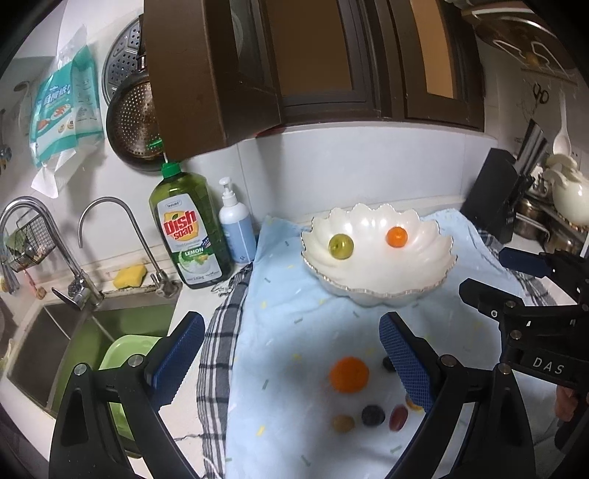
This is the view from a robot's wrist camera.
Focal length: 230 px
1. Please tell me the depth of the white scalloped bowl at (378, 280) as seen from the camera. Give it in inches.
14.8 inches.
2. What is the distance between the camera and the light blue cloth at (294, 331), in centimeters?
31.5 centimeters.
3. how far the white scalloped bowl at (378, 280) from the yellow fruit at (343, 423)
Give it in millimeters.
250 millimeters.
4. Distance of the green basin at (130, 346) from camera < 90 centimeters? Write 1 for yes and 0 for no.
1
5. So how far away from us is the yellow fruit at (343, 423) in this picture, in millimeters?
193 millimeters.
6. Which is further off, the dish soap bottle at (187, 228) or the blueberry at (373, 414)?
The dish soap bottle.
